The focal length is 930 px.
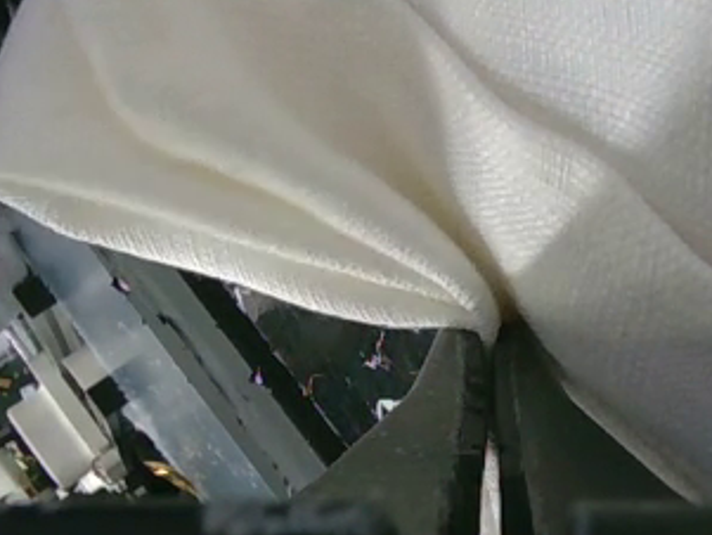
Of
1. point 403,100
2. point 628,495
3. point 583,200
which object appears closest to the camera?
point 628,495

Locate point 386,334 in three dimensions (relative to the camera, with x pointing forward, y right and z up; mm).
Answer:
(211, 7, -15)

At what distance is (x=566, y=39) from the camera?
91mm

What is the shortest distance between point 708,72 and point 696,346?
0.030m

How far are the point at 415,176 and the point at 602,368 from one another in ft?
0.117

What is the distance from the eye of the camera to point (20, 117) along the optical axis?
0.423ft

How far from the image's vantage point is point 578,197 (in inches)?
3.86

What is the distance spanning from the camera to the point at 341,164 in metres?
0.125

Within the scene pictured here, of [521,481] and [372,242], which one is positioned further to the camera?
[372,242]

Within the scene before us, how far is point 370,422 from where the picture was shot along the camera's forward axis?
10.39 inches

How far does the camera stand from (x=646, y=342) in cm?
9.9

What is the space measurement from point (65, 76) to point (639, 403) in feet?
0.280

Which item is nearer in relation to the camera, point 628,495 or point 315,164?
point 628,495

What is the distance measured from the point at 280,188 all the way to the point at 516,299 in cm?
3.5

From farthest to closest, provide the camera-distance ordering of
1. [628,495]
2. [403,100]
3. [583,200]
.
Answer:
[403,100]
[583,200]
[628,495]

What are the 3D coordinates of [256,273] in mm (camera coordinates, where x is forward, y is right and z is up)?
(133, -13, -1)

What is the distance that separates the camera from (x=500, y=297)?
125 millimetres

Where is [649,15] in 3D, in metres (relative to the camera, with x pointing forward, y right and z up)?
(0.081, 0.027, 0.023)

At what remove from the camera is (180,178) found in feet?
0.422

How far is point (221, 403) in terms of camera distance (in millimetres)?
424

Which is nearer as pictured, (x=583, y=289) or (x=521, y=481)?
(x=521, y=481)

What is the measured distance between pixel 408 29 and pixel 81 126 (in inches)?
1.83
